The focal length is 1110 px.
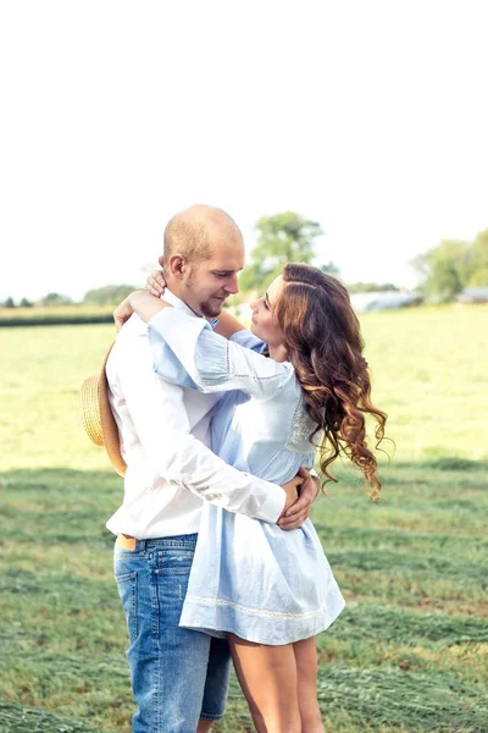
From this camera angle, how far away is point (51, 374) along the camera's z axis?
22.1m

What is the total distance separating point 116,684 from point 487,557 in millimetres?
2791

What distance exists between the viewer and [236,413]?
2.60m

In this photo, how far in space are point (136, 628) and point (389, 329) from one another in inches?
1219

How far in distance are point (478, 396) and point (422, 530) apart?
29.2ft

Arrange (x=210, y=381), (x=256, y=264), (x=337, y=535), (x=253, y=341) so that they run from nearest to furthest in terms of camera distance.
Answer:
1. (x=210, y=381)
2. (x=253, y=341)
3. (x=337, y=535)
4. (x=256, y=264)

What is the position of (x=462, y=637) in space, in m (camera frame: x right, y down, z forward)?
(0.98, 1.22, 5.00)

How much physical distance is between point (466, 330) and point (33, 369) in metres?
12.9

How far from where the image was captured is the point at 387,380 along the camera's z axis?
61.3 ft

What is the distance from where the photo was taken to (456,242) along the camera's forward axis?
75.6 metres

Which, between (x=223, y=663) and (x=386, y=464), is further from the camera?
(x=386, y=464)

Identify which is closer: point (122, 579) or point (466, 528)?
point (122, 579)

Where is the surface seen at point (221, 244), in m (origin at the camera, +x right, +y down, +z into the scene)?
(-0.05, -0.28, 2.54)

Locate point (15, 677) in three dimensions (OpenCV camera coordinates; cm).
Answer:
(-93, 126, 452)

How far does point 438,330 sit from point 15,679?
27.8 m

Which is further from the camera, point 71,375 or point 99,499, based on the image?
point 71,375

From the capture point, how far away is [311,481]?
273cm

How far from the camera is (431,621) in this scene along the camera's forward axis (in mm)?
5191

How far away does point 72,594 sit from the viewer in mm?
5734

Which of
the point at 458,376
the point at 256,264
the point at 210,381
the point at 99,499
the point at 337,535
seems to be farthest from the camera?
the point at 256,264

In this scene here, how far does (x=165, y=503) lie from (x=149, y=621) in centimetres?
27

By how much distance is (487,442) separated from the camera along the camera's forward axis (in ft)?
36.8

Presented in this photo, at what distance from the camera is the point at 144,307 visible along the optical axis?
2.59 meters
